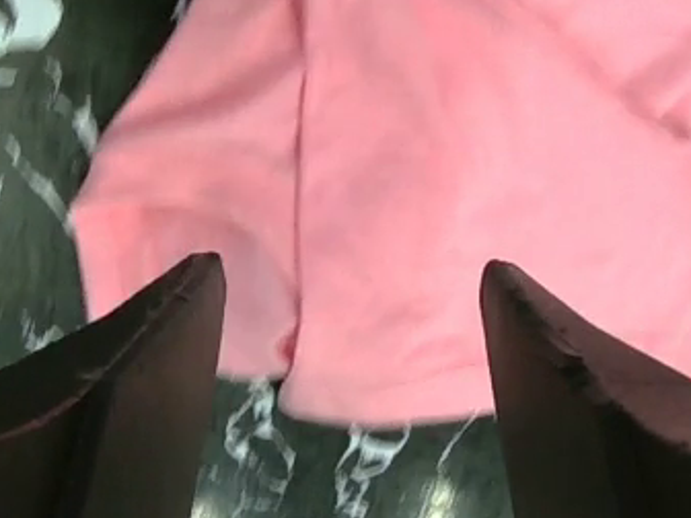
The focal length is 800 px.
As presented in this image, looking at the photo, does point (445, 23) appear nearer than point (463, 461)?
Yes

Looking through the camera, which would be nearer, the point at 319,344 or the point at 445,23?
the point at 445,23

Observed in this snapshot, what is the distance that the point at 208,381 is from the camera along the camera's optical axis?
0.453 ft

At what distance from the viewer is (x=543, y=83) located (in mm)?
280

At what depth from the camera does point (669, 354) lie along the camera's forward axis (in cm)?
35.2

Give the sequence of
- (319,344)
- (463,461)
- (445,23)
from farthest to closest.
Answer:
(463,461), (319,344), (445,23)

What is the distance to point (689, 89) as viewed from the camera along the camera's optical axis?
0.30m

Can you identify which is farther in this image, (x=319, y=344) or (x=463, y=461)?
(x=463, y=461)

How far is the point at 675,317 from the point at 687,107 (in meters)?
0.09

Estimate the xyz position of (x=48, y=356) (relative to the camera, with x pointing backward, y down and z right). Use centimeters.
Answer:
(-9.7, 1.1, -3.5)

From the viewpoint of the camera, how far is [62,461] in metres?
0.07

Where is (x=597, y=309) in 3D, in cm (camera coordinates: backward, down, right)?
(-32.8, 2.0, 10.3)

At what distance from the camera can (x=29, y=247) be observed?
0.26m

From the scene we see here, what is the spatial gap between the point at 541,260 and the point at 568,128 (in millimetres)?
53

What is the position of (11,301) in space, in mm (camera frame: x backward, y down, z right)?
(-262, 13, -107)

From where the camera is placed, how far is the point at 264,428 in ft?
1.02

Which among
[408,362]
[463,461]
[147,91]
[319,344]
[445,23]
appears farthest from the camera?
[463,461]

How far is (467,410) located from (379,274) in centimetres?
7.3

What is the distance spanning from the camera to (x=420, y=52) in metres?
0.26

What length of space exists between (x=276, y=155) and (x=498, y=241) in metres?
0.10

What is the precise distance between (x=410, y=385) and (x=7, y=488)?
0.838ft

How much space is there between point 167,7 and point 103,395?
0.589 feet

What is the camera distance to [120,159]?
0.24m
